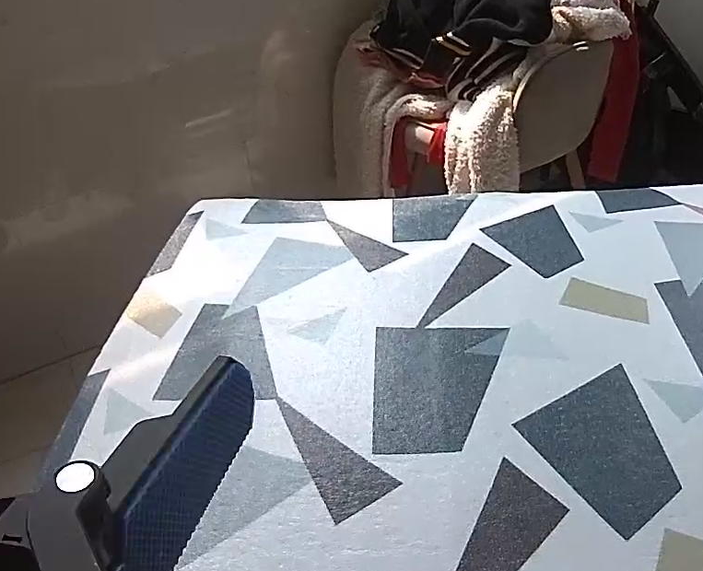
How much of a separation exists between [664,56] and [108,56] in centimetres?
130.3

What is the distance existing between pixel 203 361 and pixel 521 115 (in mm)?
714

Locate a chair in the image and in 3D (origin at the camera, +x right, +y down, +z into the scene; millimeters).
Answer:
(556, 99), at (380, -348, 976)

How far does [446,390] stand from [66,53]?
1044mm

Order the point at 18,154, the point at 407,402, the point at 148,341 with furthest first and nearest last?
the point at 18,154 > the point at 148,341 > the point at 407,402

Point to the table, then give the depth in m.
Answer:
(482, 320), 0.507 m

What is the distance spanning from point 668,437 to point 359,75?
3.519 ft

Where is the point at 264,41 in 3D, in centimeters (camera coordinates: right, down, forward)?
(-21.8, -54.6, 121.7)

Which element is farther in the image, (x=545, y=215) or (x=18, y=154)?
(x=18, y=154)

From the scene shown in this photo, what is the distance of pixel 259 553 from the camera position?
33.9 cm

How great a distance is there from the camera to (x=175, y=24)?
43.36 inches

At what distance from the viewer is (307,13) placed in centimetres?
122.5

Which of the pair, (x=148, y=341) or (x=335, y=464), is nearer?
(x=335, y=464)

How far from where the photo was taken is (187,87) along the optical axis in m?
1.186

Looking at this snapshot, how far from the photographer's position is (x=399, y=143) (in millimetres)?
1167

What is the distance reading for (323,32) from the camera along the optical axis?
4.152ft

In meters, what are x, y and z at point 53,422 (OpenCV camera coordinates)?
(-0.768, 0.366, 1.279)

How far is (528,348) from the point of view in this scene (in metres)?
0.468

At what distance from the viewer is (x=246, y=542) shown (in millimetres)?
347
